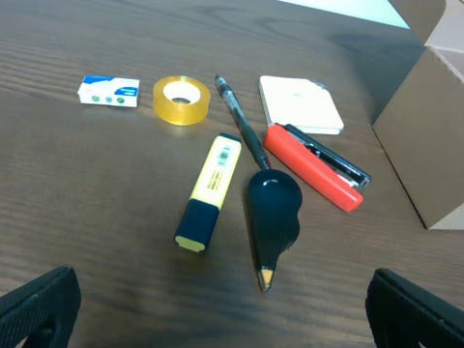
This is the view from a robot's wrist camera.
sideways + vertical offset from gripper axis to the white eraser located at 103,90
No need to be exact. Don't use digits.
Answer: Left eleven centimetres, then up one centimetre
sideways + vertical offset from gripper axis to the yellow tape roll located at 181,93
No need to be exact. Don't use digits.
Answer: Left four centimetres, then up one centimetre
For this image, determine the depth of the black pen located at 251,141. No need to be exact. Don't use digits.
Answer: Twenty-nine centimetres
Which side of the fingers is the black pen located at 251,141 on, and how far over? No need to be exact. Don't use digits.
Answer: Right three centimetres
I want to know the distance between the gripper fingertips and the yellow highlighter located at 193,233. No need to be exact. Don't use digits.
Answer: Twelve centimetres
